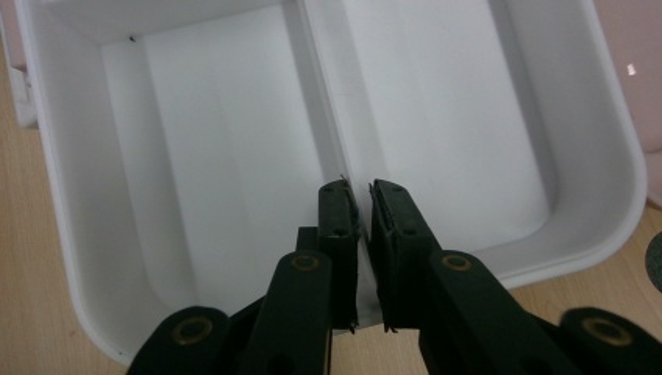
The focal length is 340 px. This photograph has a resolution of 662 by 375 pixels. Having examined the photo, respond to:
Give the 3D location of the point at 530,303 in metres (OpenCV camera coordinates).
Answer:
(0.134, 0.078, 0.226)

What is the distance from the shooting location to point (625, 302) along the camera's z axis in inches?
9.09

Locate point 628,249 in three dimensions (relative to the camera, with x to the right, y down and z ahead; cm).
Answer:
(20.8, 4.3, 23.5)

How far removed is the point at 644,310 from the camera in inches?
9.10

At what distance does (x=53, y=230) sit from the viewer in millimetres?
211

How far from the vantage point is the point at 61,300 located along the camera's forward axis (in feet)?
0.680

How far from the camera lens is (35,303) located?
20.6 centimetres

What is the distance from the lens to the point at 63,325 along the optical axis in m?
0.206

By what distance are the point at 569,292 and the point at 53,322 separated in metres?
0.332

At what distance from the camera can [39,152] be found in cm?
21.5

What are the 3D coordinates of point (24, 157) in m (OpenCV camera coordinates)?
(-0.194, -0.019, 0.213)

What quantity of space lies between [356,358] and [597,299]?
0.169 metres

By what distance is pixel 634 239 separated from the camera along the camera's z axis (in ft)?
0.776

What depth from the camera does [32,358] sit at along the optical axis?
20.4cm
